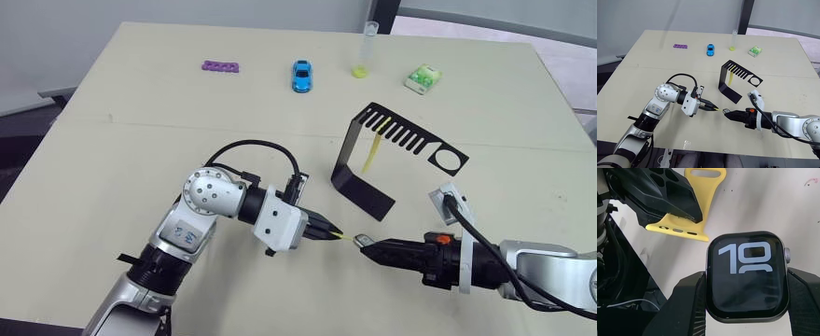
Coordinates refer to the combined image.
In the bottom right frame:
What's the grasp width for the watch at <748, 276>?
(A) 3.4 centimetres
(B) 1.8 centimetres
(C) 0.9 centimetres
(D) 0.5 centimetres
A

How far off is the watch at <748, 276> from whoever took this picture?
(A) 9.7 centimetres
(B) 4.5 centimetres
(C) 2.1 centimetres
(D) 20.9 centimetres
A

